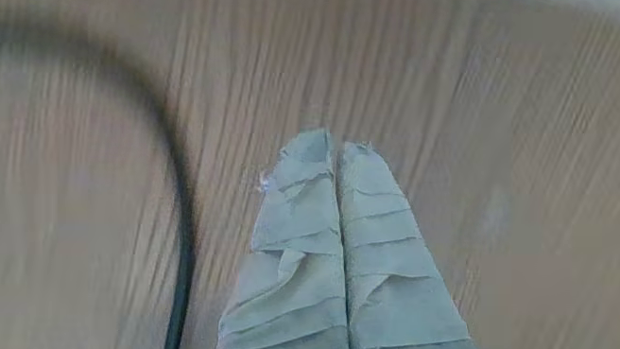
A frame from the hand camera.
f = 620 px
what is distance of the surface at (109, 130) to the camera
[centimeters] 28.5 centimeters
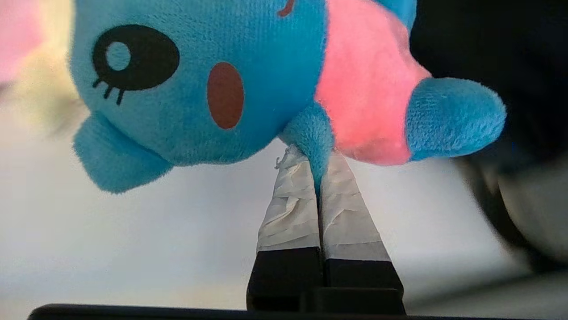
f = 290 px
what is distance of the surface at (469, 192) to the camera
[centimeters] 31.8 centimeters
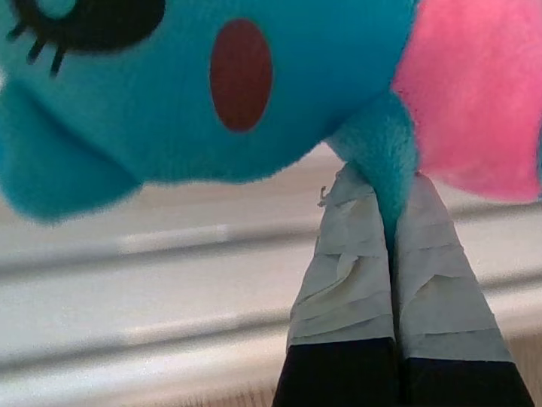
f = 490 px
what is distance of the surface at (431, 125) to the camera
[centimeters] 10.9 centimeters
